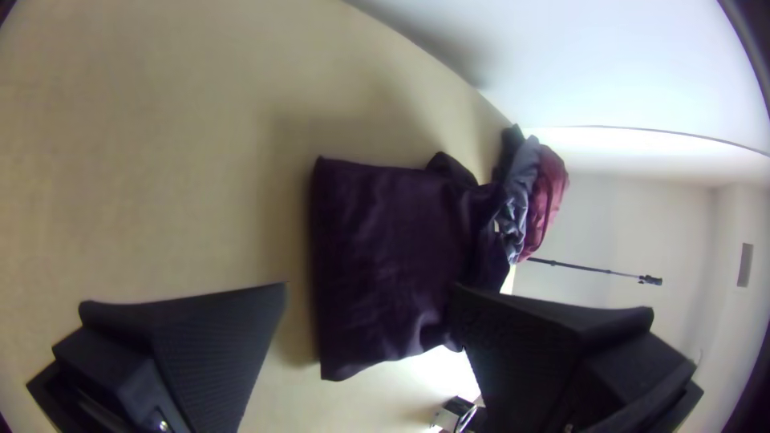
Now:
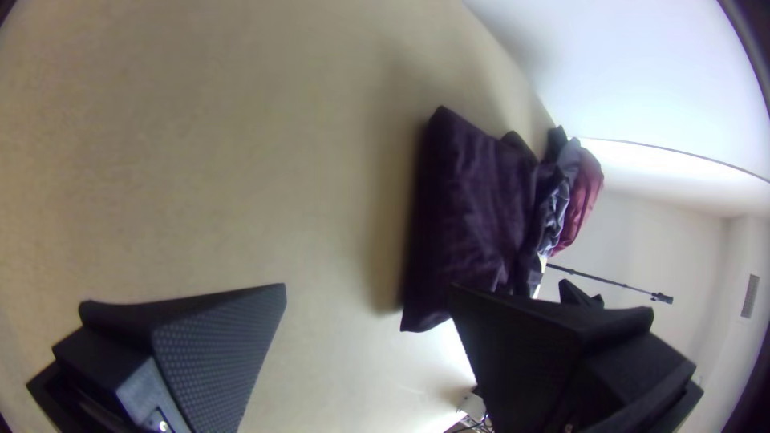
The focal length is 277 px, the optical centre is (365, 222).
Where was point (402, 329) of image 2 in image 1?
[322, 378]
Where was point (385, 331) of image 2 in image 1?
[308, 380]
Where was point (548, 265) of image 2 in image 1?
[527, 258]
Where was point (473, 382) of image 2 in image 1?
[443, 398]
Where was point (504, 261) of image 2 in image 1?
[432, 303]
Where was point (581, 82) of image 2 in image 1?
[538, 72]
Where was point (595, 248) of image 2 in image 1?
[574, 236]
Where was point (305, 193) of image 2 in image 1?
[191, 278]
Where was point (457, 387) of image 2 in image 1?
[422, 407]
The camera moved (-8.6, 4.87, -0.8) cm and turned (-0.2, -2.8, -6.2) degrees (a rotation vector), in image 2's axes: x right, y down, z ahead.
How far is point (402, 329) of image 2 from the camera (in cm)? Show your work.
In image 1: (322, 378)
Lens distortion: too large to triangulate
Depth by eye: about 26.7 cm
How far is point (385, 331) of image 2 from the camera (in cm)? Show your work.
In image 1: (308, 380)
Lens distortion: too large to triangulate
Depth by eye: about 27.5 cm
